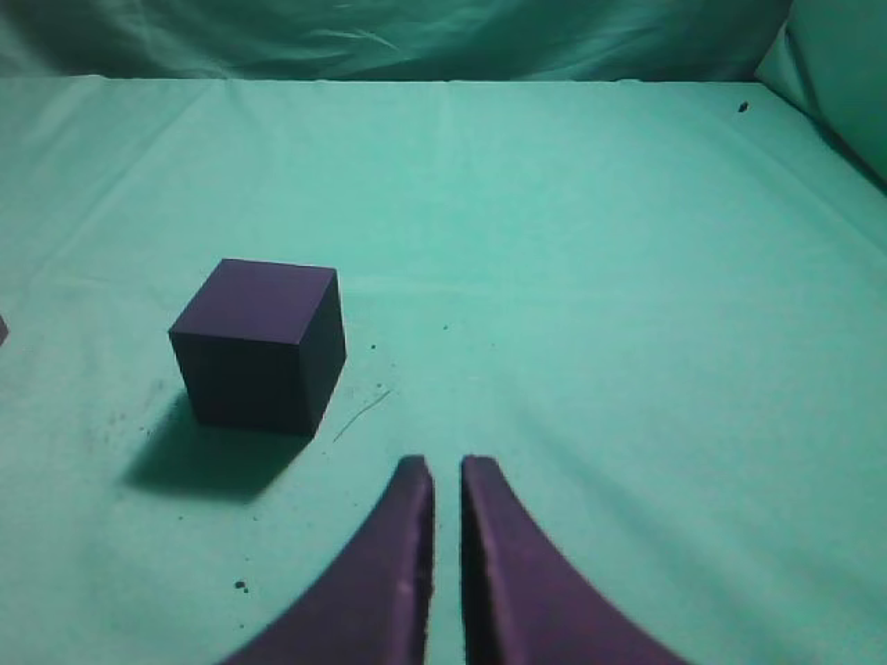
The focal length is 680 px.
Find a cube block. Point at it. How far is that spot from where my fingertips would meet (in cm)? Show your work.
Where the fingertips would meet: pixel (440, 450), depth ≈ 12.1 cm
Cube block: pixel (257, 340), depth ≈ 26.2 cm
Ahead = object depth − fingertip depth = 26.2 − 12.1 = 14.1 cm
Right of the fingertips ≈ -7.2 cm
Down from the fingertips ≈ -1.3 cm
Distance = √(ahead² + right² + down²) = √(14.1² + (-7.2)² + (-1.3)²) = 15.9 cm
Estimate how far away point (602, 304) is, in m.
0.368
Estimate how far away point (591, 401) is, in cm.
31.0
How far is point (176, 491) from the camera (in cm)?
27.1
